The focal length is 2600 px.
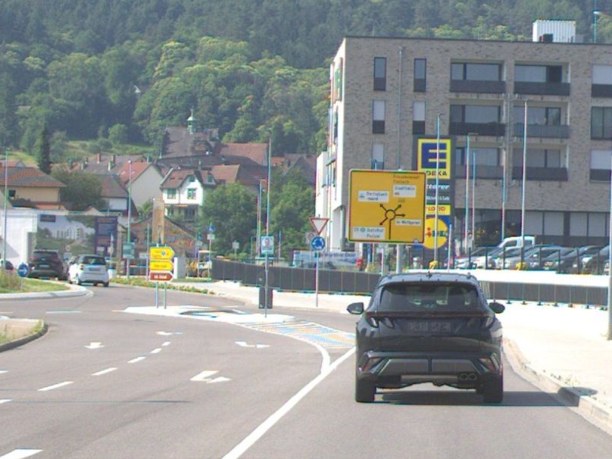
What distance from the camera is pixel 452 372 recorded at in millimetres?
31424

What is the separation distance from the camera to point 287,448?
2466 centimetres

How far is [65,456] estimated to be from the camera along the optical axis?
23.2 metres

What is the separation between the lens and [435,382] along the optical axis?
3159cm

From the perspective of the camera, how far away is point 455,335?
31305 mm

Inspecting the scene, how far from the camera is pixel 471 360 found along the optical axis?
31508 mm

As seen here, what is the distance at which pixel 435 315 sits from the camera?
3154 centimetres

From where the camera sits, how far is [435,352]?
103ft

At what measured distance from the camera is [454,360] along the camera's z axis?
31.4 metres
